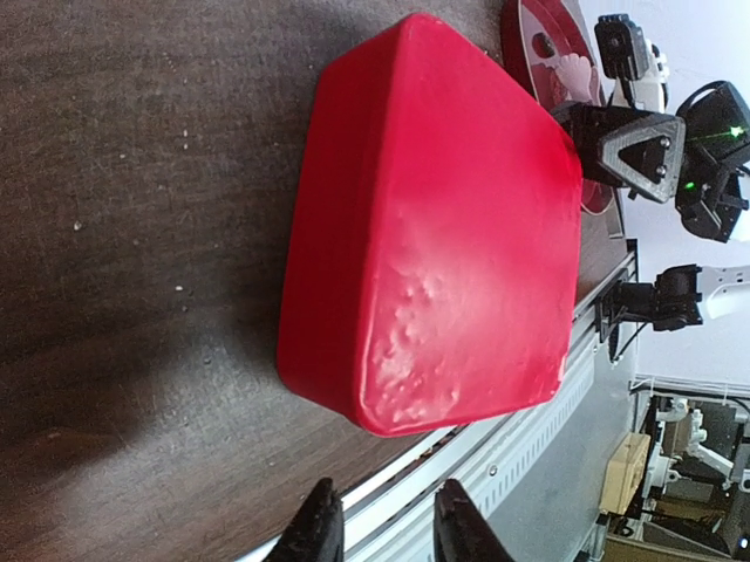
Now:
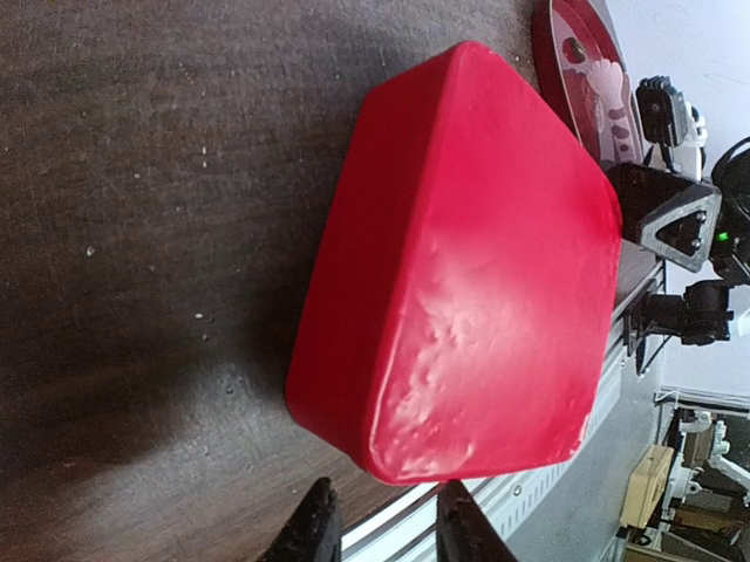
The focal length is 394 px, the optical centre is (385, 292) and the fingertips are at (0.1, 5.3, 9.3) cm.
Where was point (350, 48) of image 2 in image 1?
[324, 40]
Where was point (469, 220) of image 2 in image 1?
[430, 185]
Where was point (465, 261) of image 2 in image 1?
[431, 223]
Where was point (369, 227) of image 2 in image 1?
[338, 203]
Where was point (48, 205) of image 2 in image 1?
[38, 182]
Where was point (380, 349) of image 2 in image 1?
[360, 312]
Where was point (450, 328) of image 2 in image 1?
[422, 286]
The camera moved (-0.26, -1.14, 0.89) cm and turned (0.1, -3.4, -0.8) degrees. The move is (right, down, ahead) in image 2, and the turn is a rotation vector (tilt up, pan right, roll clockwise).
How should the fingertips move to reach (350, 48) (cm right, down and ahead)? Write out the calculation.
Same point in image 1: (324, 40)
Lens distortion: too large to triangulate
Estimated depth ≈ 17.8 cm
Right of the camera ≈ -1.8 cm
Down from the camera ≈ -12.7 cm
Offset = (right, down, depth) - fingertips = (-1.8, -12.7, 17.8) - (0.1, 5.3, 9.3) = (-1.9, -18.0, 8.5) cm
Would the fingertips close on that exact spot? no
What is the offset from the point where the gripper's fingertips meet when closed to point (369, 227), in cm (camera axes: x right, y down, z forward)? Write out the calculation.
Same point in image 1: (338, 203)
Lens distortion: too large to triangulate
Estimated depth ≈ 14.2 cm
Right of the camera = (x - centre x) × depth / focal length = (369 - 385) × 14.2 / 394 = -0.6 cm
Down from the camera = (y - centre y) × depth / focal length = (227 - 292) × 14.2 / 394 = -2.3 cm
Offset = (right, down, depth) - fingertips = (-0.6, -2.3, 14.2) - (0.1, 5.3, 9.3) = (-0.7, -7.6, 4.9) cm
Would the fingertips close on that exact spot? no
